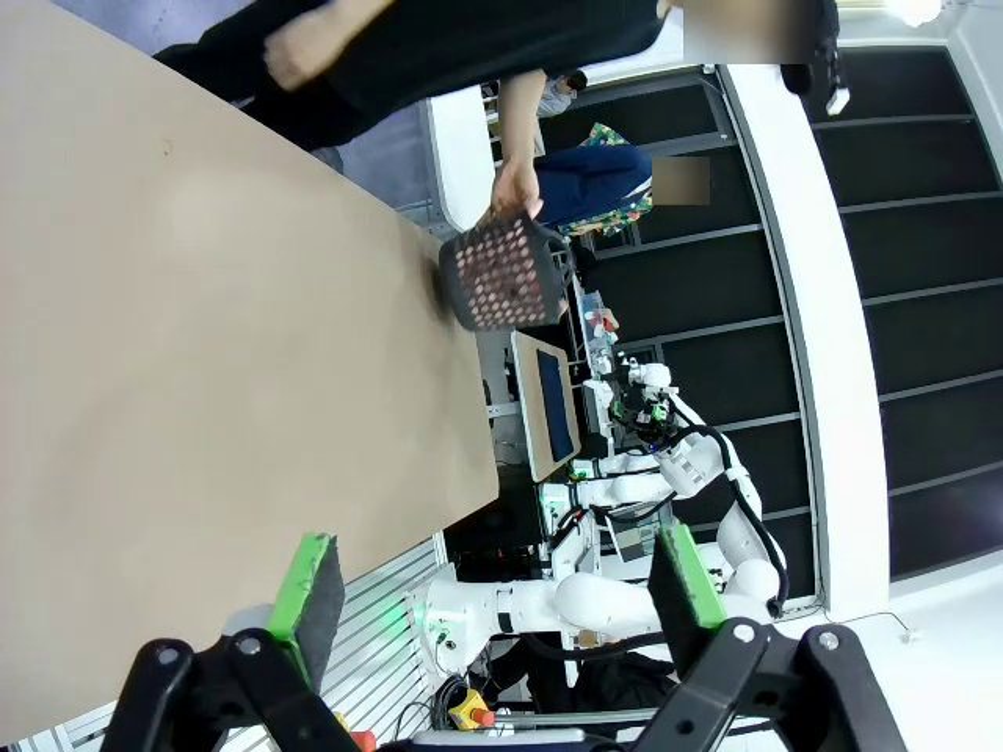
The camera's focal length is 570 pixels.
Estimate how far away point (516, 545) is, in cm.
223.8
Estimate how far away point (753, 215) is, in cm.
457.6
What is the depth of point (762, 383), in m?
4.61
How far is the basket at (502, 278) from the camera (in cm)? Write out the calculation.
True size ≈ 21.5 cm
Edges: (494, 216), (502, 329)
Apparent size = √((502 − 494)² + (329 − 216)²) = 113 px
Distance from the camera = focal length × true size ÷ apparent size = 570 × 21.5 ÷ 113 = 108.5 cm
